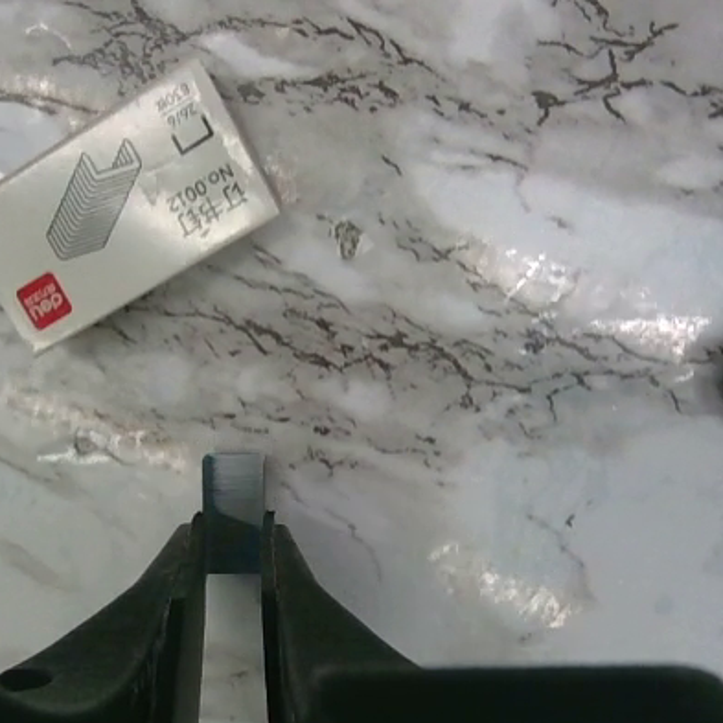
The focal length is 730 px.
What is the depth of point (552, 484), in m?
0.147
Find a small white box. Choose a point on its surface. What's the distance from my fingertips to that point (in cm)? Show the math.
Where the fingertips would meet: at (234, 541), depth ≈ 14.9 cm
Small white box: at (159, 184), depth ≈ 12.8 cm
Forward = object depth - fingertip depth = 12.8 - 14.9 = -2.1 cm
Right of the fingertips ≈ -1.3 cm
Down from the fingertips ≈ -6.6 cm
Distance = √(forward² + right² + down²) = √((-2.1)² + (-1.3)² + (-6.6)²) = 7.0 cm
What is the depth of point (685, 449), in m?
0.142
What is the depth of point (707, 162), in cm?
13.0
